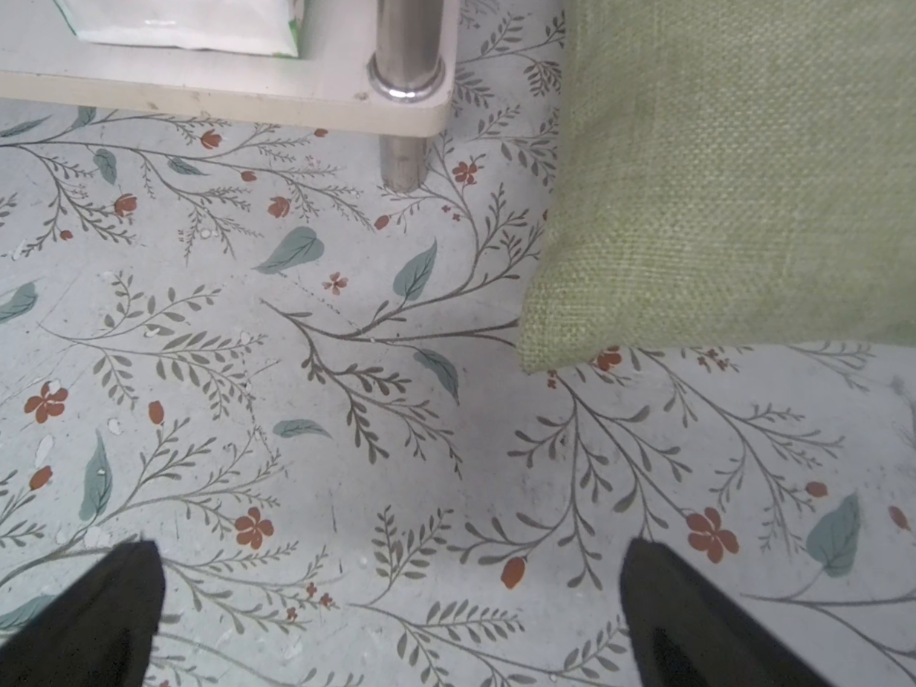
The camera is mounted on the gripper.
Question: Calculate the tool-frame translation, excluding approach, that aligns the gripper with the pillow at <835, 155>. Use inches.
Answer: Right 4.7 in / up 2.3 in.

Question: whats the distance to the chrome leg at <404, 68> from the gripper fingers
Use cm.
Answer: 15.9 cm.

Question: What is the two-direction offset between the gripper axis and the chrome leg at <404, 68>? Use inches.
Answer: Right 0.1 in / up 2.9 in.

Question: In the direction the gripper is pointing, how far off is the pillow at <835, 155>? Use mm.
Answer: 76 mm.

